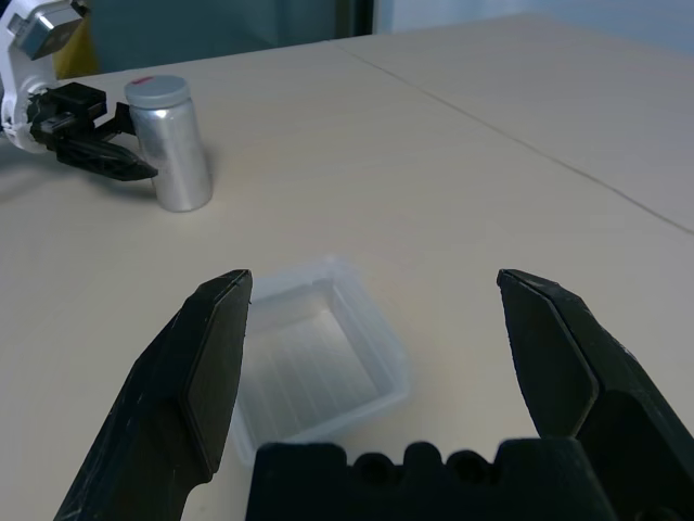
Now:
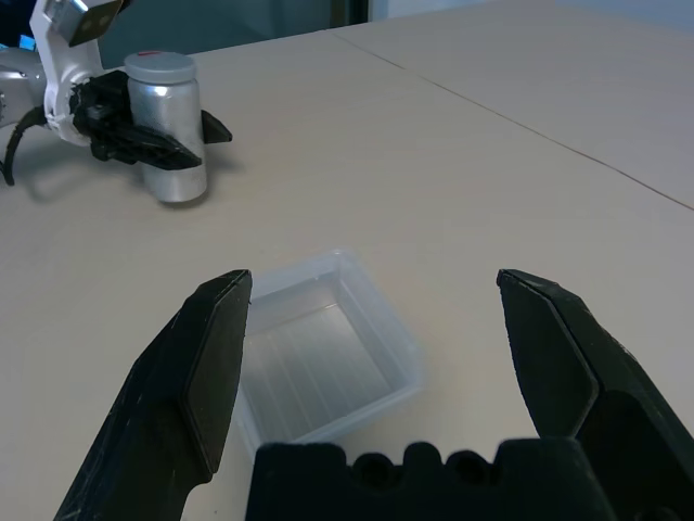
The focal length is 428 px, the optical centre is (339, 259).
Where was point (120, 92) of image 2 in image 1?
moved
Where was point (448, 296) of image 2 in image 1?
[439, 305]
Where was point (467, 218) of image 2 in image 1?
[461, 229]
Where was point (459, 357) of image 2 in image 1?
[447, 365]
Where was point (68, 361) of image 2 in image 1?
[64, 359]
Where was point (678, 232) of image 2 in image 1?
[665, 249]
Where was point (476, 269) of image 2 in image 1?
[467, 280]
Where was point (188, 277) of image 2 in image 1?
[184, 279]
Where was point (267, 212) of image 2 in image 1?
[264, 218]
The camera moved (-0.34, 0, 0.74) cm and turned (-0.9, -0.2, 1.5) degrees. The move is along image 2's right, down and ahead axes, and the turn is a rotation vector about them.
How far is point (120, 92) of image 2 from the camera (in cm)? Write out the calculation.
Match in image 1: it moved, so can't triangulate
Depth by eye ≈ 33.5 cm
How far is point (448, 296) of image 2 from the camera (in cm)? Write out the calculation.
Match in image 1: (439, 305)
Lens distortion: small
Corrected for the turn = (439, 305) rotated by (0.9, 0.2, -1.5) degrees = (442, 296)
Shift in x = 442 − 448 = -6 px, too small to triangulate
Depth by eye ≈ 32.7 cm
